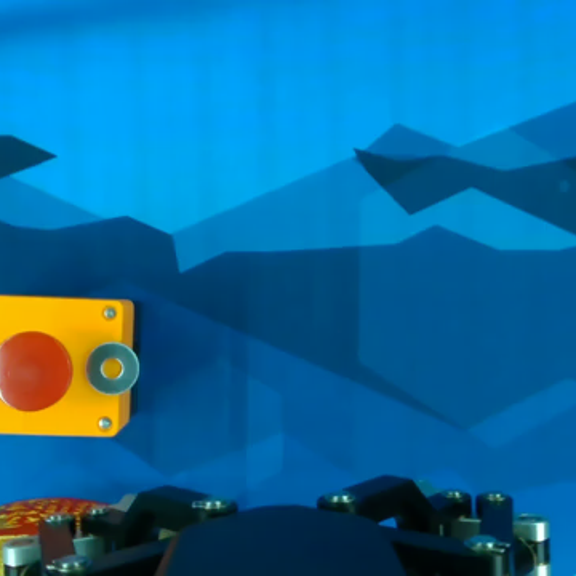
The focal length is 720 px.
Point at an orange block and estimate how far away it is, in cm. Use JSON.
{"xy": [52, 357], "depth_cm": 36.3}
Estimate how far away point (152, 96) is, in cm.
44.4
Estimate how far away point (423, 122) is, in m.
0.448
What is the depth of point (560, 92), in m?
0.449
